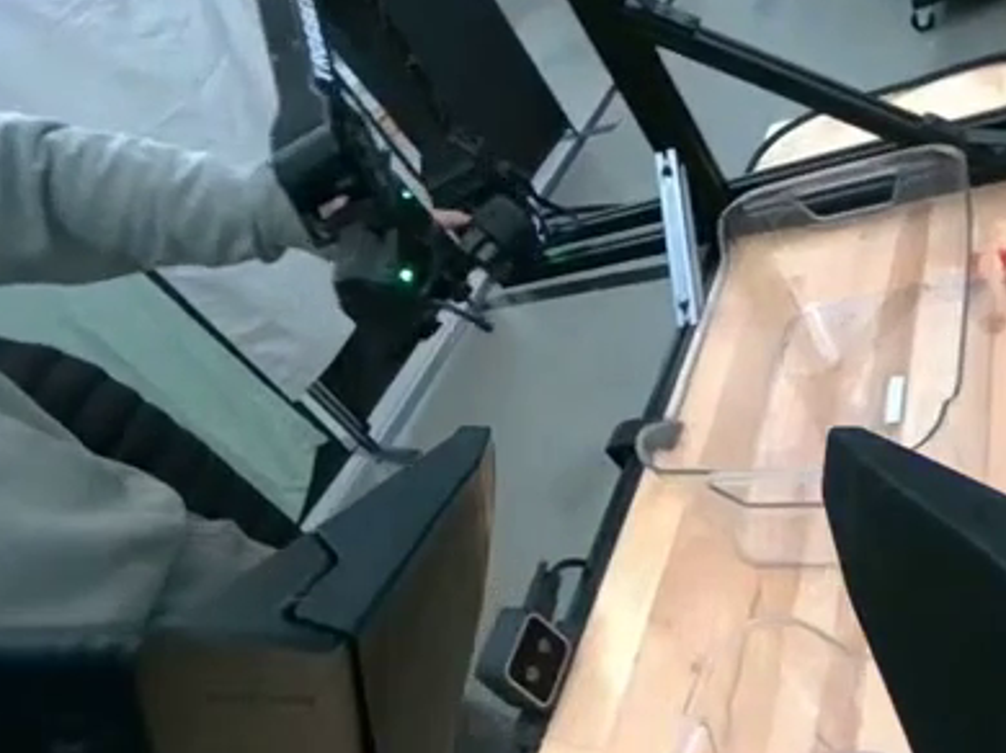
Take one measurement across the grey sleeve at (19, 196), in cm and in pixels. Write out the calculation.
True size ≈ 11.8 cm
Endpoints: (1, 281), (37, 120)
Size in the image = √((37 − 1)² + (281 − 120)²) = 165 px
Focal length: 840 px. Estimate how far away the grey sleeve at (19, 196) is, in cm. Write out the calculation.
Depth = focal length × true size / size in the image = 840 × 11.8 / 165 = 60.1 cm
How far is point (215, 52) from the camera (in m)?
2.322
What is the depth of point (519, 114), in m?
3.072
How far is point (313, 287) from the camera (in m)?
2.458
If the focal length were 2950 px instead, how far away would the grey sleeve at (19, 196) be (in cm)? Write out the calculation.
Depth = focal length × true size / size in the image = 2950 × 11.8 / 165 = 211.0 cm
